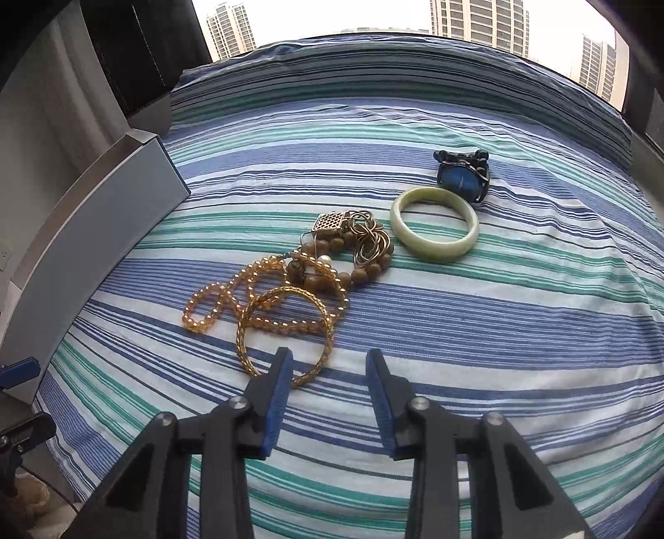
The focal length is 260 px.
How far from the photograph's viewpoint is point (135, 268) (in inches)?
9.38

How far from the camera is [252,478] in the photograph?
0.120 meters

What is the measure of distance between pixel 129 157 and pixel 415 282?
32.4 cm

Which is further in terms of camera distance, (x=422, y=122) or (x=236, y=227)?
(x=422, y=122)

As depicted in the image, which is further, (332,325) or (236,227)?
(236,227)

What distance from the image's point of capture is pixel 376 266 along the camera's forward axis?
0.177 meters

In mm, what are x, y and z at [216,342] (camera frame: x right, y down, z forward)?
(-84, 43, 174)

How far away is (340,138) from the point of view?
11.77 inches

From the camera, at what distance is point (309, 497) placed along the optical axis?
4.38 inches

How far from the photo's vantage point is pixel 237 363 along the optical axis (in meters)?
0.164

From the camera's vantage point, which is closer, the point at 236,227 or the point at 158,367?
the point at 158,367

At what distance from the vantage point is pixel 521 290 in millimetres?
156

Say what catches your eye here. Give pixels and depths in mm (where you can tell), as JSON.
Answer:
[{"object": "gold square pendant", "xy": [329, 221], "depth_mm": 200}, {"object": "blue-faced watch", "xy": [461, 178], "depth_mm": 193}, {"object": "pale green jade bangle", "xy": [434, 248]}, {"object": "gold mesh bangle", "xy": [319, 311]}, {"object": "striped bedspread", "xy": [498, 331], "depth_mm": 144}]

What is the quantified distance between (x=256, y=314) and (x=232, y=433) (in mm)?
125

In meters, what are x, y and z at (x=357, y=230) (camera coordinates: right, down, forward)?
(0.022, -0.043, 0.193)

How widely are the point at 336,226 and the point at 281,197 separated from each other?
8.9cm

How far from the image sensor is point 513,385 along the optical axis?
12.4 cm

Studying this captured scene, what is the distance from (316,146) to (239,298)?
0.730 feet
